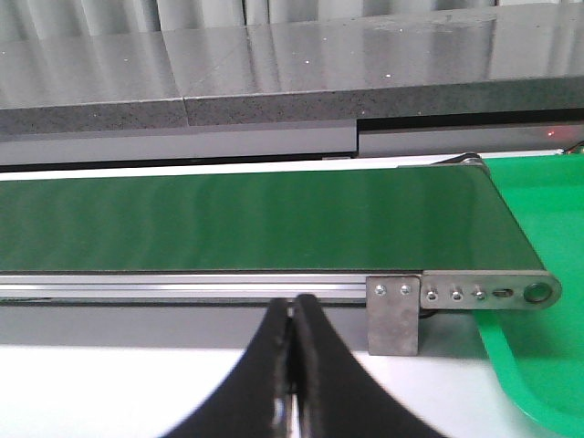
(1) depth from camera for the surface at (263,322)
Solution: Around 0.097 m.
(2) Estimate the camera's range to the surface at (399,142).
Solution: Around 0.597 m.
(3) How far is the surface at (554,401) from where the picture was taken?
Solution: Around 0.272 m.
